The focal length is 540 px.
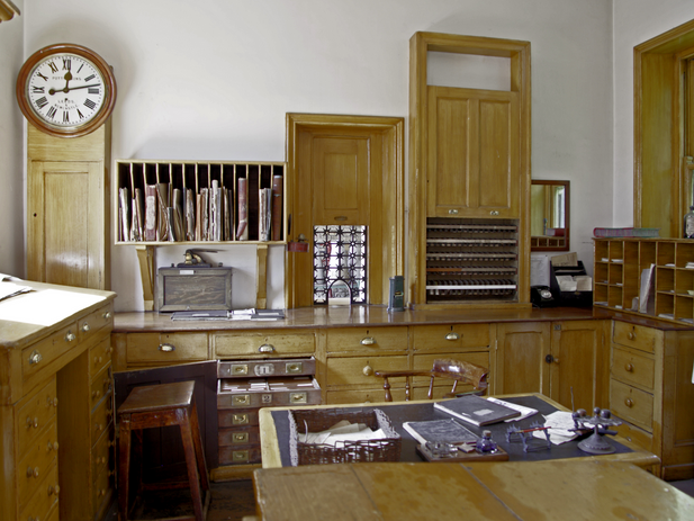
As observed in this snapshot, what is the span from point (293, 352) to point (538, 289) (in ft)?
7.49

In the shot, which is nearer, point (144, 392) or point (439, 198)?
point (144, 392)

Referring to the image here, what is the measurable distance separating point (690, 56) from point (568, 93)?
0.94m

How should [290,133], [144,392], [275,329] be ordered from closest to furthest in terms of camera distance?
[144,392] < [275,329] < [290,133]

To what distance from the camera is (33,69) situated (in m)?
3.84

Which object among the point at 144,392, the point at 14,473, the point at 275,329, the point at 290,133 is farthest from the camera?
the point at 290,133

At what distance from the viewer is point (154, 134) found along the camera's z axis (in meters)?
4.18

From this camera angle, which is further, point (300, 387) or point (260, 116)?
point (260, 116)

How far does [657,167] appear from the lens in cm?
465

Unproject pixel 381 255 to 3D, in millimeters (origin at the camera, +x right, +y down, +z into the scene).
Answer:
(305, -39, 4711)

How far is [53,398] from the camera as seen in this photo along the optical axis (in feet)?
8.19

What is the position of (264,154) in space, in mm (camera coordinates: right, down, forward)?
(-665, -857, 4344)

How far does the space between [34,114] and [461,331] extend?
349cm

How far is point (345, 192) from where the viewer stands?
4617 millimetres

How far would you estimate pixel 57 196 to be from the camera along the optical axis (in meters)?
3.90

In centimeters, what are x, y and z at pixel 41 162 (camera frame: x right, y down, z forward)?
(-223, -71, 388)

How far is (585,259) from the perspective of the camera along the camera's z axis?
16.2 ft

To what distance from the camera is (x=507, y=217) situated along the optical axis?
15.1 ft

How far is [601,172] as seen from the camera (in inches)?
194

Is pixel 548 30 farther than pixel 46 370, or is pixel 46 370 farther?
pixel 548 30

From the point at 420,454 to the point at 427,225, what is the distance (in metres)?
2.92

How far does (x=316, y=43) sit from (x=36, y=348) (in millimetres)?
3224

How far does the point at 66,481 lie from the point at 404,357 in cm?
222
